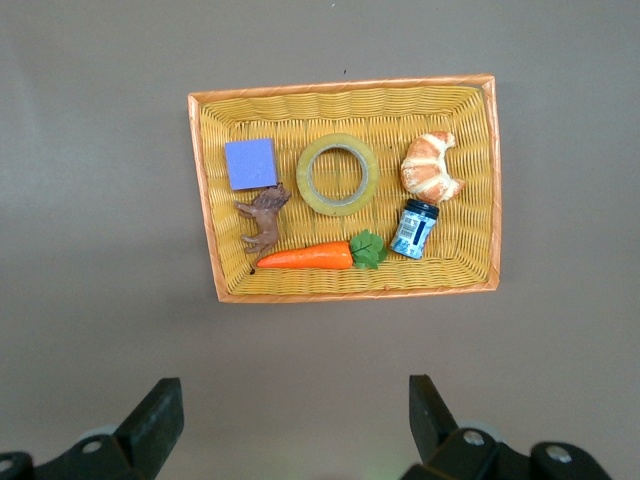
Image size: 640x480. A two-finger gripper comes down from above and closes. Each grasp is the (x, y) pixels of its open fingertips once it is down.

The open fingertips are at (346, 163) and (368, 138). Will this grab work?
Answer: Yes

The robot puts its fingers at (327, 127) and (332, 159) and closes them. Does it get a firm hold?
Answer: Yes

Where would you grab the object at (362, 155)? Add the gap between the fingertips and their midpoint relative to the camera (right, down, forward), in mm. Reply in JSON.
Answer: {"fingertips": [[341, 191], [348, 220]], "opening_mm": 42, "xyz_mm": [33, -51, 558]}

